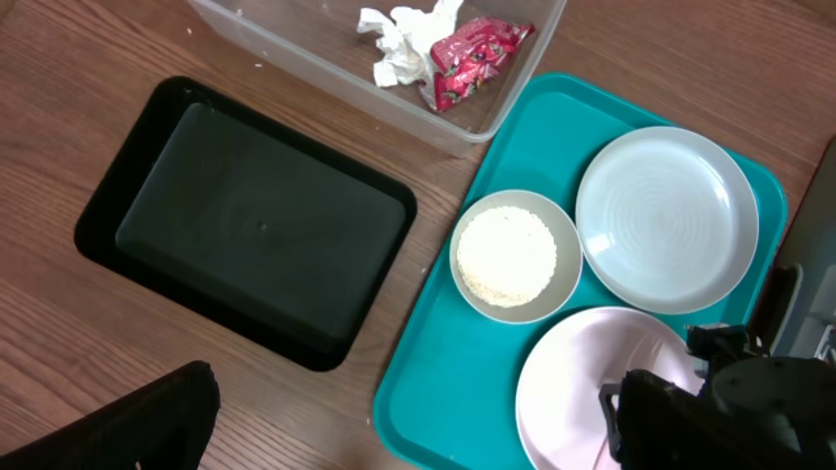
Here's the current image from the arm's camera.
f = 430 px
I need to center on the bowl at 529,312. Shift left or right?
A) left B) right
B)

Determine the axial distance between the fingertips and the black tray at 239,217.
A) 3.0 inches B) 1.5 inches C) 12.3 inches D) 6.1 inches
C)

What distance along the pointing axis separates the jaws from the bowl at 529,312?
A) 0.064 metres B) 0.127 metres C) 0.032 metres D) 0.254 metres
D)

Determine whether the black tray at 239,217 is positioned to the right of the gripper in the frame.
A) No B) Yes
A)

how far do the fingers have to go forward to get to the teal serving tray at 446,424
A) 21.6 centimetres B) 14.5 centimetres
A)

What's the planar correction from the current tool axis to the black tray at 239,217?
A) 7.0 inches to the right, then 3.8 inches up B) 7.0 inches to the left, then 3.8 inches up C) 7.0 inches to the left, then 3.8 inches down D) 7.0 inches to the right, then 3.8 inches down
C)

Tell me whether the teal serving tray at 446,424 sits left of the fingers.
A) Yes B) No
B)

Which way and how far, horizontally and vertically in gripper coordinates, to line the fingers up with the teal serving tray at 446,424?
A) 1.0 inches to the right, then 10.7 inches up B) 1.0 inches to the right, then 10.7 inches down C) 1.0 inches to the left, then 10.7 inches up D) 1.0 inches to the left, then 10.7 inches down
B)

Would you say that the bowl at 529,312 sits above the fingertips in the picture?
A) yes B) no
A)

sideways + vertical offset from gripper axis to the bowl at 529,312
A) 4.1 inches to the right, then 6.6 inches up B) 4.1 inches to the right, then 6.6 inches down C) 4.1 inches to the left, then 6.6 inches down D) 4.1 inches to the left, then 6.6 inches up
B)

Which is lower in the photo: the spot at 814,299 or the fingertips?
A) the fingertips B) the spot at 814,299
A)

